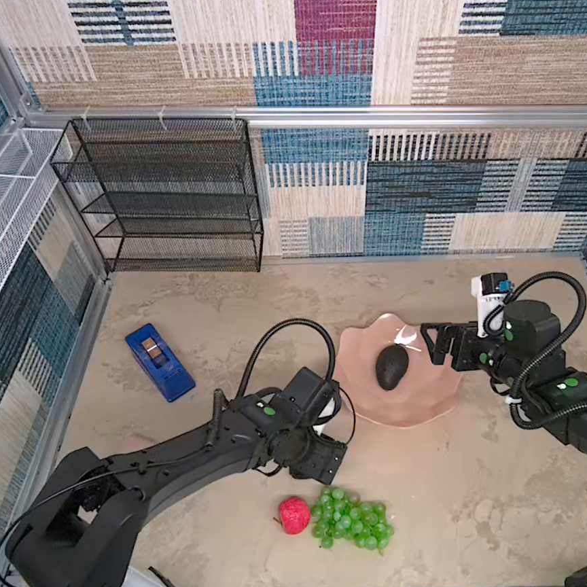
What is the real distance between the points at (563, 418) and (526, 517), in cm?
34.4
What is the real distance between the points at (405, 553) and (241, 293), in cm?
63.9
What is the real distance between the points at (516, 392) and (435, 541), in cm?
34.5
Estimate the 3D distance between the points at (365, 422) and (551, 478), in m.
0.338
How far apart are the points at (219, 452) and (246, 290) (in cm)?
66.1
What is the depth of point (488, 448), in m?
0.941
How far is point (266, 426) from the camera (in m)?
0.613
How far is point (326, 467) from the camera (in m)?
0.788
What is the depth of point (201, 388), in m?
1.024
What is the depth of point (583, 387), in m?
0.613
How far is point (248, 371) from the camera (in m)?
0.748
